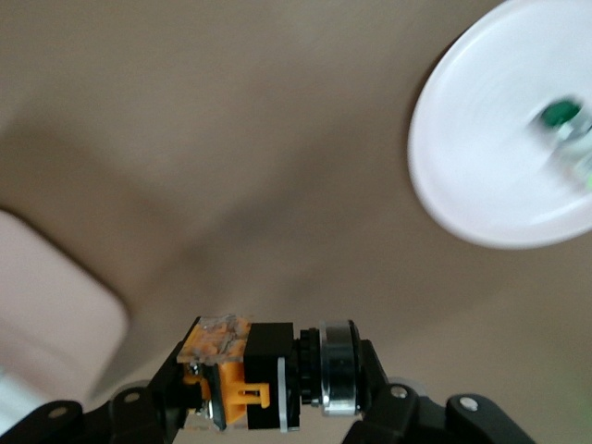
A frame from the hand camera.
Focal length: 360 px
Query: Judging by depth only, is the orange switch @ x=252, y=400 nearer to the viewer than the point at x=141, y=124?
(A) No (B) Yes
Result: B
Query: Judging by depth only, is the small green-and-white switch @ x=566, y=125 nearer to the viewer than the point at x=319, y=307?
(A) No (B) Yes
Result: B
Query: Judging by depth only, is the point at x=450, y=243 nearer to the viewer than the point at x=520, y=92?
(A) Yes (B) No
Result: B
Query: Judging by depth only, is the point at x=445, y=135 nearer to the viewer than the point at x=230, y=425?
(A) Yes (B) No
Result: B
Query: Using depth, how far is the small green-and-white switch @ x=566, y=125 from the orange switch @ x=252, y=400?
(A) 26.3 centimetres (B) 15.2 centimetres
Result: A
